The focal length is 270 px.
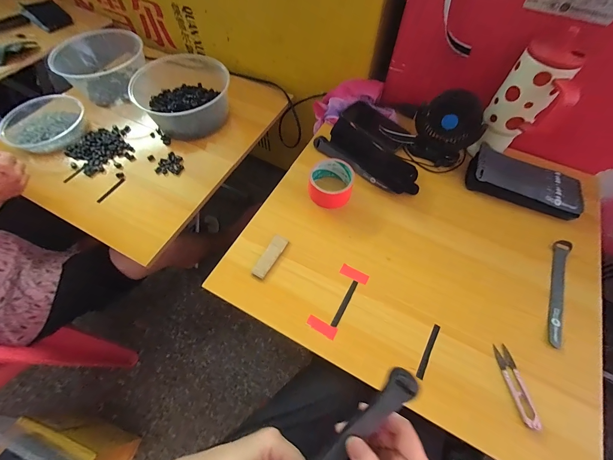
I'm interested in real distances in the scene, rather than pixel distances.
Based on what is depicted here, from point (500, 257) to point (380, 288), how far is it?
0.23 meters

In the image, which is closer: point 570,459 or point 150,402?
point 570,459

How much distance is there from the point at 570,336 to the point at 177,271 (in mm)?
1105

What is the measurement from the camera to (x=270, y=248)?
18.80 inches

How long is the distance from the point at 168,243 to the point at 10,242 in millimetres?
395

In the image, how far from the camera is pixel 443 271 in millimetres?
467

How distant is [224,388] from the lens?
86.6 cm

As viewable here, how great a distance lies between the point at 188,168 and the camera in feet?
2.41

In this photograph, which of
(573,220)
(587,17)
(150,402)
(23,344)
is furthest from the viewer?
(150,402)

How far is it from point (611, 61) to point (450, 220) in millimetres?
345

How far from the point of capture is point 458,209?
519mm

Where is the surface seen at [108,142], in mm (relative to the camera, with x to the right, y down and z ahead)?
(-507, -225, 687)

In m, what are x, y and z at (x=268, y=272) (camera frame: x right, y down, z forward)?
(-0.065, 0.074, 0.460)

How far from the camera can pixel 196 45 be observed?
2.858 feet

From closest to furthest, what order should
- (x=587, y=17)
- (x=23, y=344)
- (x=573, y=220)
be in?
1. (x=587, y=17)
2. (x=573, y=220)
3. (x=23, y=344)

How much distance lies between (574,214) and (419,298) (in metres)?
0.35

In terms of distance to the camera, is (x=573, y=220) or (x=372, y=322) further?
(x=573, y=220)

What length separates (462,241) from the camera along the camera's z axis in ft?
1.61

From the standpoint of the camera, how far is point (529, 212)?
521 millimetres

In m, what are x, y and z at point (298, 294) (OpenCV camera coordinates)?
(-0.014, 0.108, 0.445)

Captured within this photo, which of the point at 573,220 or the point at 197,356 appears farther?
the point at 197,356

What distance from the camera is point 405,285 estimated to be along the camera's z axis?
0.46 m

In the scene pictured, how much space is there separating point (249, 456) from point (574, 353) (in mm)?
476
